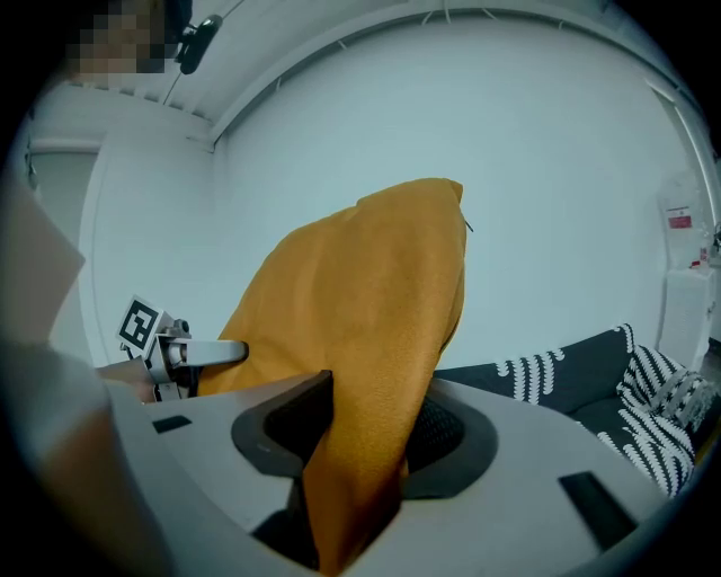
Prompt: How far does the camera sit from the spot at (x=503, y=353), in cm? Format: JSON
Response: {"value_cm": 56.4}

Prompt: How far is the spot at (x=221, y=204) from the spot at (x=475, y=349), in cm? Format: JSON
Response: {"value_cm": 203.0}

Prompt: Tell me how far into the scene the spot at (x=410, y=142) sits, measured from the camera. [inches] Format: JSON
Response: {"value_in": 24.0}

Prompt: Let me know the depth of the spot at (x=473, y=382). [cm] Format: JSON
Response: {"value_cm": 56.7}

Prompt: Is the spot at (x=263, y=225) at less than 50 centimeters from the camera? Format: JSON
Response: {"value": false}

